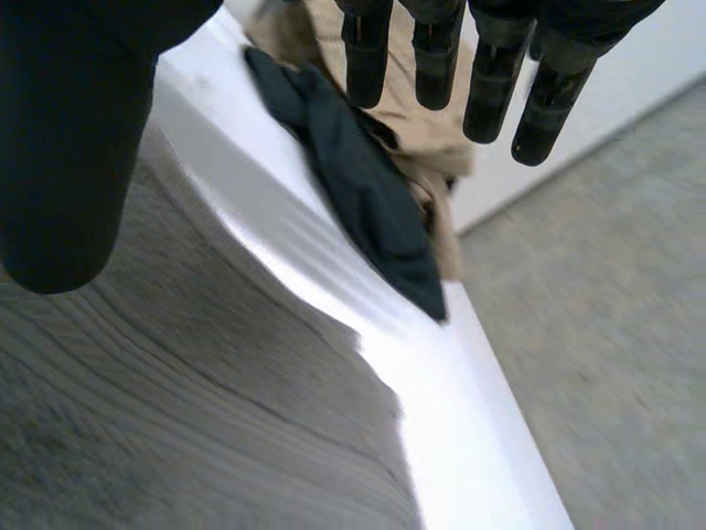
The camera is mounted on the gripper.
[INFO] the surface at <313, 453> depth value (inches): 8.2
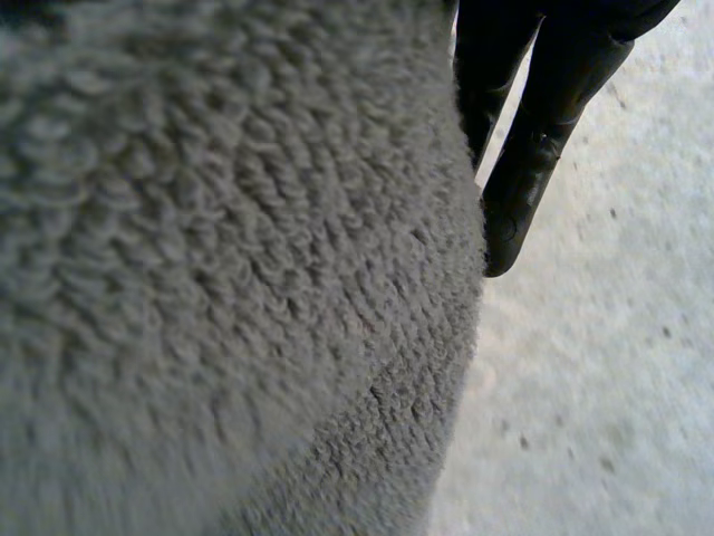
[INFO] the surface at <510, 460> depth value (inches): 16.3
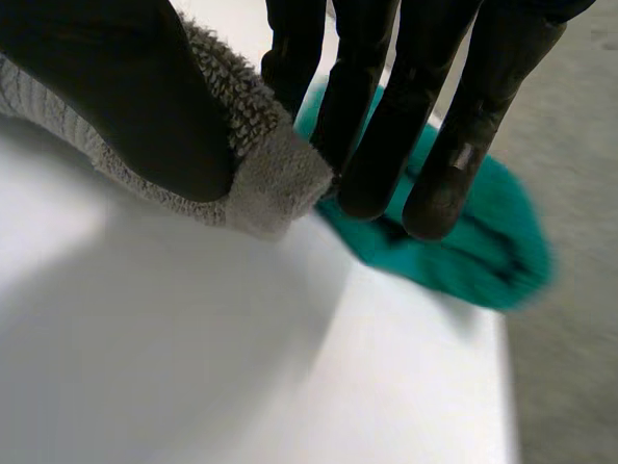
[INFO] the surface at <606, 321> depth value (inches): 28.3
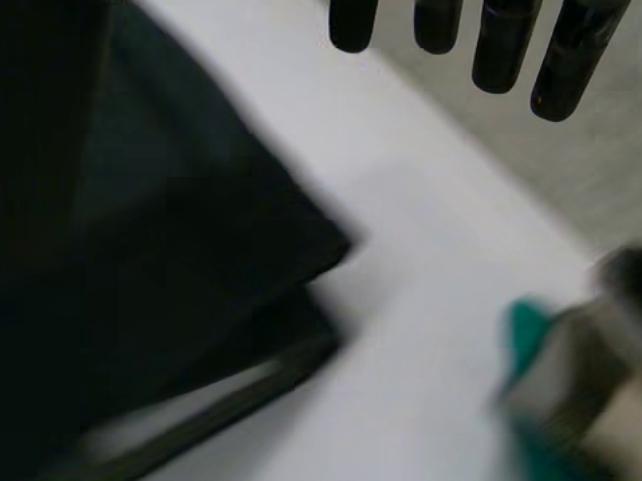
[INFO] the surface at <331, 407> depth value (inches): 9.0
